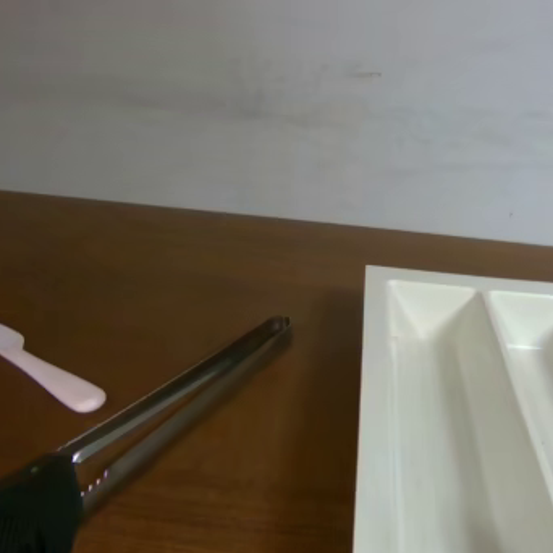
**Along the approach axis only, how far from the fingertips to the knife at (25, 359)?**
0.242 metres forward.

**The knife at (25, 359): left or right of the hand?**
Left, no doubt.

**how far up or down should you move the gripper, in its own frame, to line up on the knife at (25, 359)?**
You'd move 0.135 metres down.

